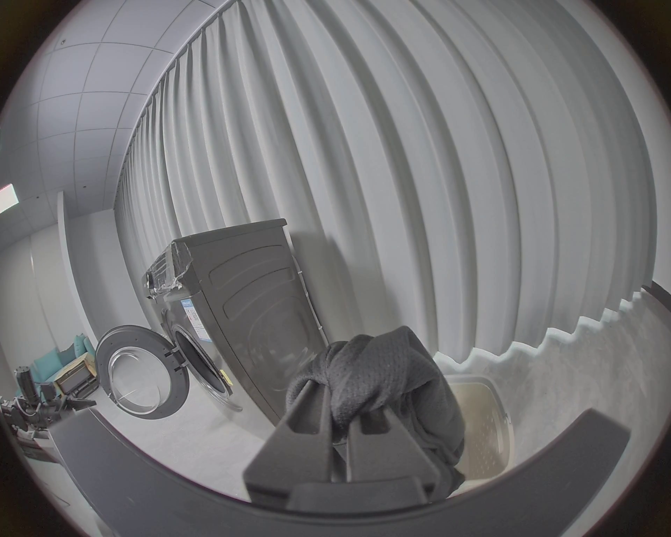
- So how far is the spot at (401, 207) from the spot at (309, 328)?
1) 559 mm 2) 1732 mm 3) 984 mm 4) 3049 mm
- 1
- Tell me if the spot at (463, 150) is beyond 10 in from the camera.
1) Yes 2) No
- 1
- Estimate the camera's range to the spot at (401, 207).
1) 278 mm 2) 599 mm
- 2
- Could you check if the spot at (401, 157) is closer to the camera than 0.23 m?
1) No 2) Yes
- 1
